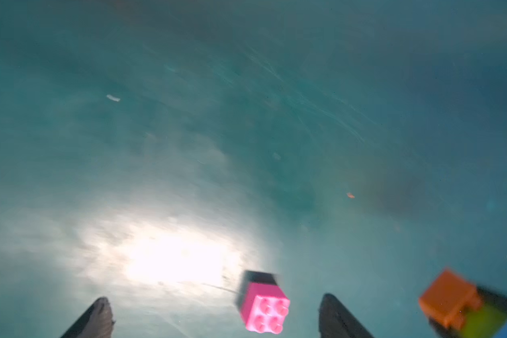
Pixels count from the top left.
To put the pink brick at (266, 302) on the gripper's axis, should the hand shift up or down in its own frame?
down
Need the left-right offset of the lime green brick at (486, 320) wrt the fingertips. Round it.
right 17 centimetres
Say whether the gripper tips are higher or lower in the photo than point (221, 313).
higher
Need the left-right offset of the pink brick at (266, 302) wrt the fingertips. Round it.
right 4 centimetres
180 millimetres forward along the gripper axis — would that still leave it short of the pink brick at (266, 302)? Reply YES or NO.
NO
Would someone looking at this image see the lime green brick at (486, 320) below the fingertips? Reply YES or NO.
YES
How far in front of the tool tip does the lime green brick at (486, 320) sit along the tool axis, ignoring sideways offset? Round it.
4 centimetres
